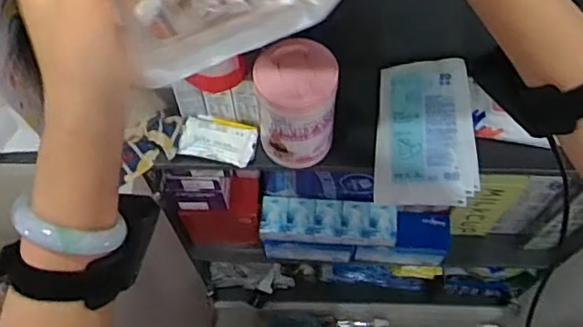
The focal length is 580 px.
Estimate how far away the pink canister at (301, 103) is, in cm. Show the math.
Edge pixels: (295, 38), (295, 169)
True size ≈ 17.2 cm
Apparent size = 169 - 38 = 131 px
Distance from the camera = focal length * true size / apparent size = 580 * 17.2 / 131 = 76.2 cm
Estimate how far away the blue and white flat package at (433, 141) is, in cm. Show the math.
Edge pixels: (427, 61), (427, 205)
True size ≈ 20.5 cm
Apparent size = 205 - 61 = 144 px
Distance from the camera = focal length * true size / apparent size = 580 * 20.5 / 144 = 82.6 cm
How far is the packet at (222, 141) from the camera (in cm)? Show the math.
Edge pixels: (182, 131), (256, 147)
True size ≈ 10.8 cm
Apparent size = sqrt((256 - 182)^2 + (147 - 131)^2) = 76 px
Distance from the camera = focal length * true size / apparent size = 580 * 10.8 / 76 = 82.4 cm
